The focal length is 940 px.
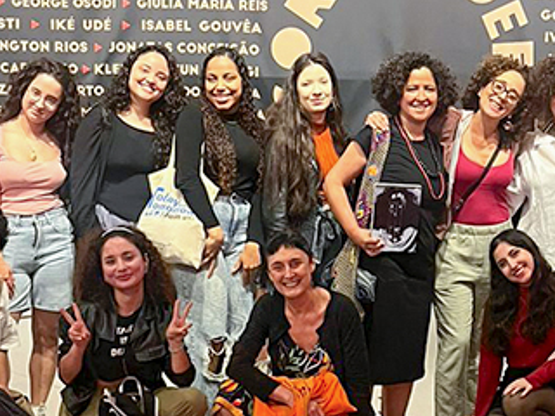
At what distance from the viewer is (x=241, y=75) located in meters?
3.71

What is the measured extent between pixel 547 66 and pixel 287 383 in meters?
1.61

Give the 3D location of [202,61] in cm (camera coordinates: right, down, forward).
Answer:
(-33, -64, 408)

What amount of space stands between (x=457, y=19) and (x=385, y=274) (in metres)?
1.21

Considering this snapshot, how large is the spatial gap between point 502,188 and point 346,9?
106 cm

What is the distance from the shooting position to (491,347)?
3474 mm

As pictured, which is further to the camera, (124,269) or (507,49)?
(507,49)

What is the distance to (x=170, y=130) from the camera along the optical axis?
376 cm

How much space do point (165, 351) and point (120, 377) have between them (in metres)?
0.18

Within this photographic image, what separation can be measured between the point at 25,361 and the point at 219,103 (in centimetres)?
225

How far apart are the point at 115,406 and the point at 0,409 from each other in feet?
1.33

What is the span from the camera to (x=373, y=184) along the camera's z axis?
3526 millimetres

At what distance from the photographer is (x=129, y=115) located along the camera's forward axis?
12.3 ft

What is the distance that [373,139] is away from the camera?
11.8ft

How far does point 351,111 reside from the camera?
4094 mm

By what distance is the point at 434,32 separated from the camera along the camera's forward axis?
4.01 m

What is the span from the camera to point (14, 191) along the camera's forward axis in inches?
146

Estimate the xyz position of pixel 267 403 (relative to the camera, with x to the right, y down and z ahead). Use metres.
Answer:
(-0.03, 0.67, 3.26)

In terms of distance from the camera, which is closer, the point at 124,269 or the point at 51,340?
the point at 124,269

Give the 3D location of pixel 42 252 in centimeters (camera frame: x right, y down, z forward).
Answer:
(-91, 17, 373)
